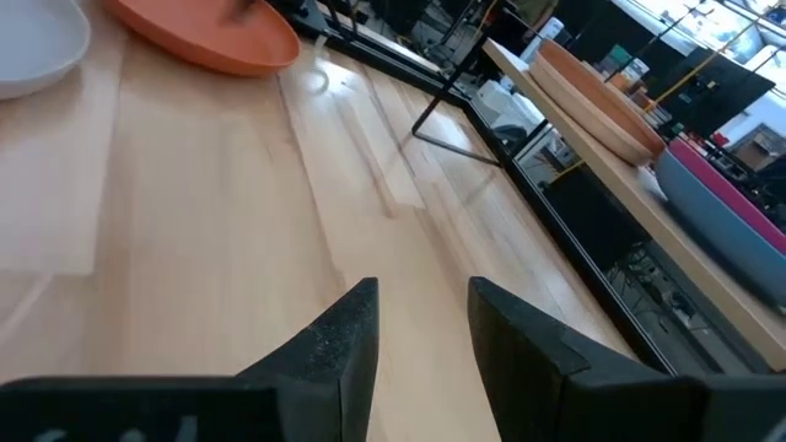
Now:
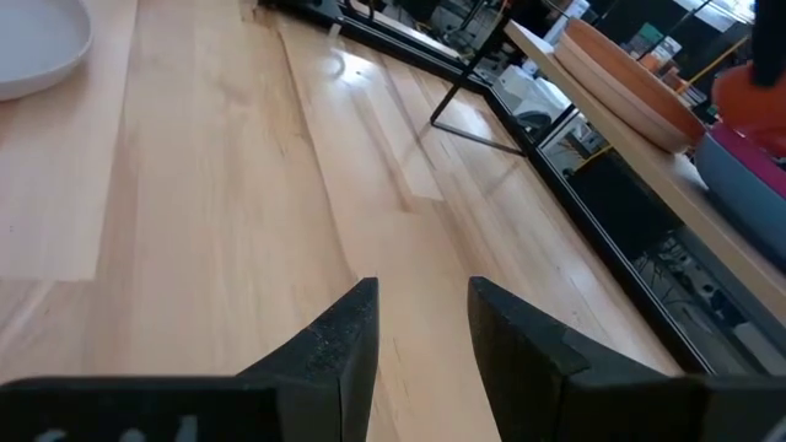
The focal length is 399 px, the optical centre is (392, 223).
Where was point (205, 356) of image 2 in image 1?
[199, 351]
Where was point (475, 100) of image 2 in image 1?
[455, 112]
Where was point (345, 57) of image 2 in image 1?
[330, 67]
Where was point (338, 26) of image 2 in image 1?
[324, 37]
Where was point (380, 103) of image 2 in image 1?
[364, 113]
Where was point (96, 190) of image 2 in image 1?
[91, 190]
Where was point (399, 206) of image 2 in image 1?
[383, 212]
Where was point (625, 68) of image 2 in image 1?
[595, 88]
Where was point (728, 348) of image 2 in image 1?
[693, 355]
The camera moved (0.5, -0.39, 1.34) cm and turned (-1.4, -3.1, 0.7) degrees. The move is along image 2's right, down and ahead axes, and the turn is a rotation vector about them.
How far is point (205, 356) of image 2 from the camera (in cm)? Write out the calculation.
Same point in image 1: (199, 351)
Lens distortion: small
Without the rotation = (199, 351) rotated by (1.4, 3.1, -0.7) degrees = (228, 340)
Shift in x = 228 - 205 = 23 px
Pixels from centre = 228 - 392 = -164 px
Depth = (focal length * move right - pixels from centre * move ahead) / shift = (399 * 0.5 - (-164) * 1.34) / 23 = (199.5 - (-219.76)) / 23 = 419.26 / 23 = 18.2 cm
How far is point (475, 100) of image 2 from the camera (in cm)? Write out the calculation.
Same point in image 1: (455, 112)
Lens distortion: small
Without the rotation = (455, 112) rotated by (1.4, 3.1, -0.7) degrees = (476, 99)
Shift in x = 476 - 475 = 1 px, too small to triangulate
Depth ≈ 69.3 cm
